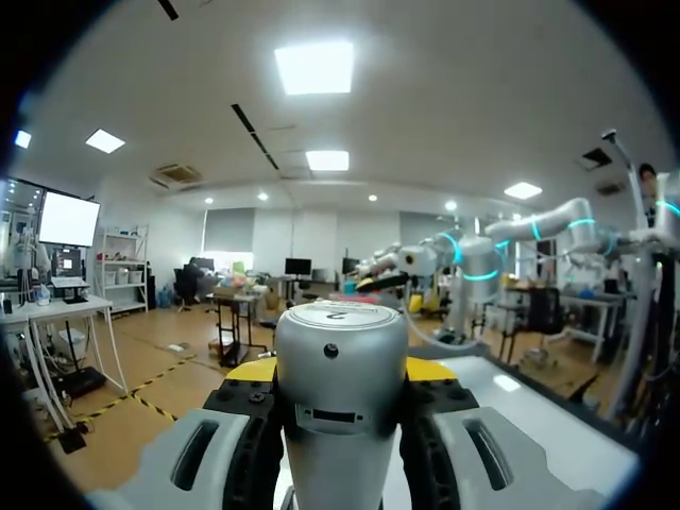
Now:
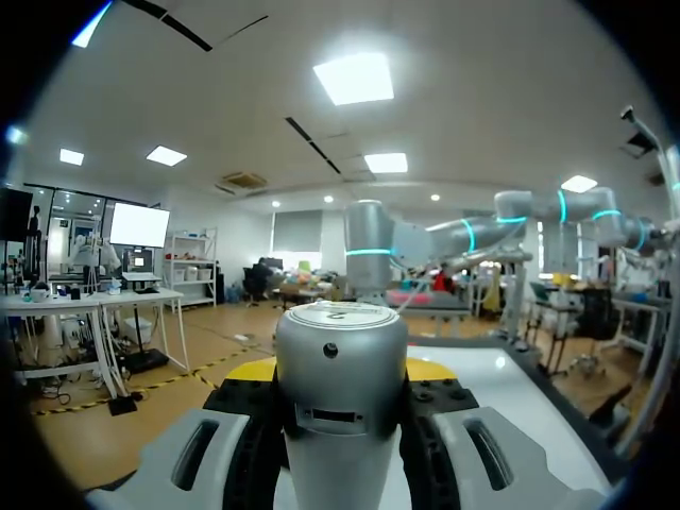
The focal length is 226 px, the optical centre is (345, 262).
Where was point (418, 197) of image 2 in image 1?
[355, 197]
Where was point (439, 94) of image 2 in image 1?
[397, 93]
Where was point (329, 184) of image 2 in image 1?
[266, 180]
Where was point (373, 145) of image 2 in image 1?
[317, 140]
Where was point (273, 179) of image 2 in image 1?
[209, 172]
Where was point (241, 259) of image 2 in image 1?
[172, 260]
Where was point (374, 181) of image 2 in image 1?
[312, 179]
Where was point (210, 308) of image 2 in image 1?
[142, 315]
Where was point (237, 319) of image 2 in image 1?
[170, 326]
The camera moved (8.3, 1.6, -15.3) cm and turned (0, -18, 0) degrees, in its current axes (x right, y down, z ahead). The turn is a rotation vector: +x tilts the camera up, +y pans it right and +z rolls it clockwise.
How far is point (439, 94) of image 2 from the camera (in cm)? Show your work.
In image 1: (397, 93)
Lens distortion: too large to triangulate
Depth by eye ≈ 155.4 cm
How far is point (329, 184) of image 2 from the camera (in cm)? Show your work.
In image 1: (266, 180)
Lens distortion: too large to triangulate
Depth by eye ≈ 419.9 cm
